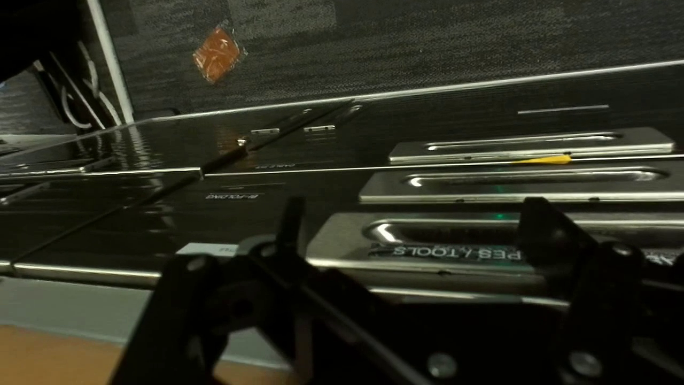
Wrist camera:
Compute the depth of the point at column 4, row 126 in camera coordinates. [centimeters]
Around 113.9 centimeters.
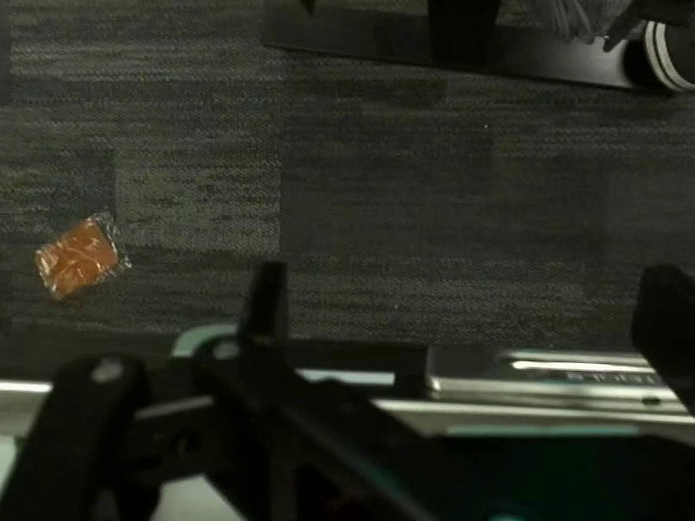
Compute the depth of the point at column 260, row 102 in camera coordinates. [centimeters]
Around 111.3 centimeters.
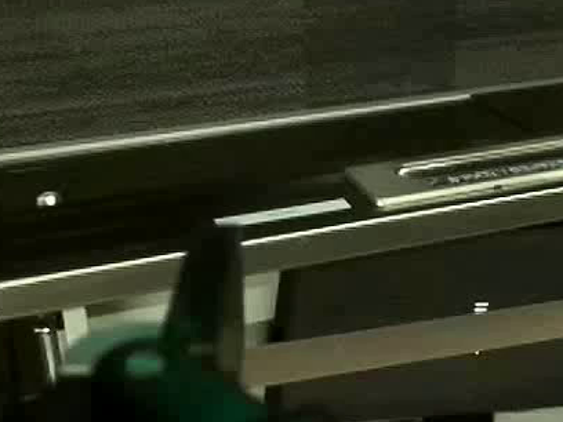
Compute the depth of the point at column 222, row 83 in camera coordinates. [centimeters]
Around 136.9 centimeters.
